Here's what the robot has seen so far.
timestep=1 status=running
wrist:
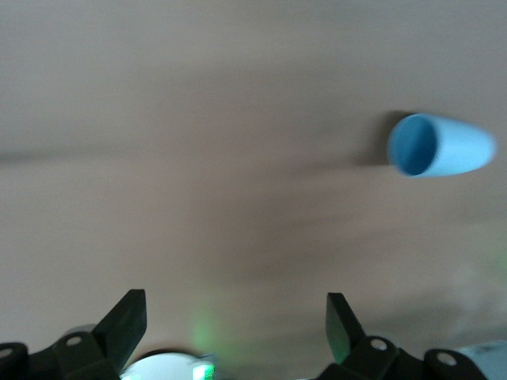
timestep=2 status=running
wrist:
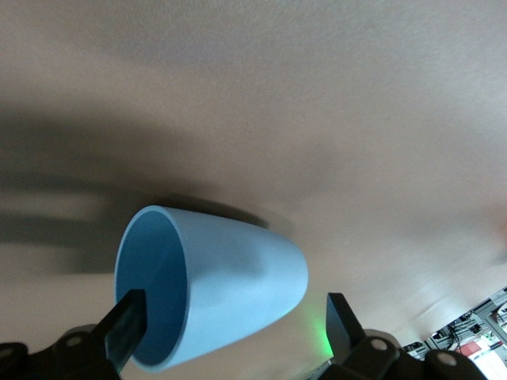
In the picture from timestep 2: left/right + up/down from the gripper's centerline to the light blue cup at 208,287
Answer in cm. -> Left: 1.0 cm / up: 2.4 cm
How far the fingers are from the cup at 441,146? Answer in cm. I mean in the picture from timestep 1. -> Roughly 30.3 cm
